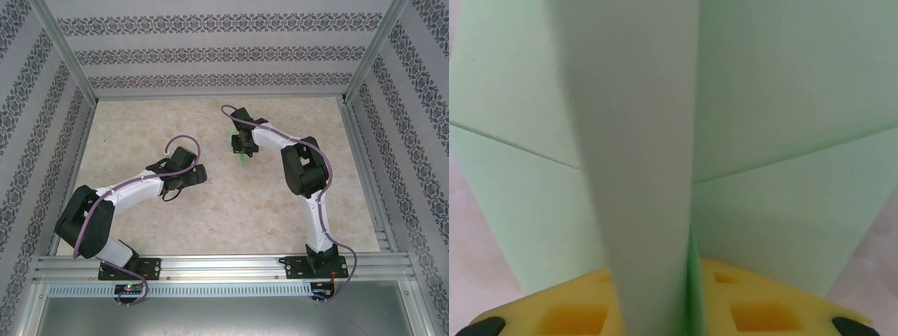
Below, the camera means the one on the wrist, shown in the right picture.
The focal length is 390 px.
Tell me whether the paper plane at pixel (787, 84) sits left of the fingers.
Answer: no
